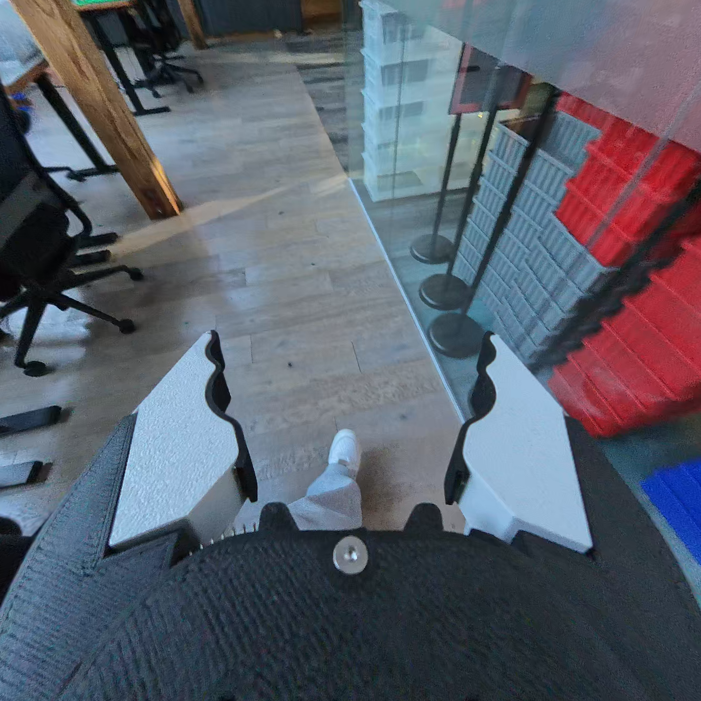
For my depth test, please say which of the point at [110, 363] and the point at [39, 272] is the farther object.
Answer:
Looks like the point at [110, 363].
For my depth test, please say which of the point at [382, 41] and the point at [614, 39] is the farther object.
Answer:
Looks like the point at [382, 41].
For my depth test, please say which of the point at [82, 10] and the point at [530, 31] is the farther object.
Answer:
Looks like the point at [82, 10].
Depth of the point at [467, 290] from the viewer?
Answer:
Somewhere near 120.7 centimeters.
Please estimate how far the point at [82, 10] lies from the point at [530, 31].
Answer:
Estimated: 398.9 centimeters.
Measure how far the point at [467, 290] and the point at [614, 39] are from each other.
Answer:
Looks like 84.7 centimeters.
